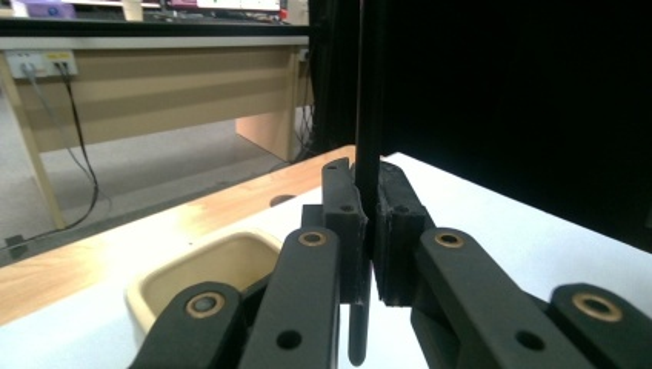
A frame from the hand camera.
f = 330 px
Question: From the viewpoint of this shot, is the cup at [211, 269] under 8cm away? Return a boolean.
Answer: False

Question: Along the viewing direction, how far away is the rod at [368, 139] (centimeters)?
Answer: Approximately 8.7cm.

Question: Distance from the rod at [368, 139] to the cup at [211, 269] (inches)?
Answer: Somewhere around 6.0in.

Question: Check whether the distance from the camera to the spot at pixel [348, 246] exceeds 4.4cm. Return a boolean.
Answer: True

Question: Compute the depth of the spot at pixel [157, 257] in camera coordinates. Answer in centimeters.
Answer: 35.0cm or so.

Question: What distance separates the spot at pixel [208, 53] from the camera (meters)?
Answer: Its depth is about 1.419m.

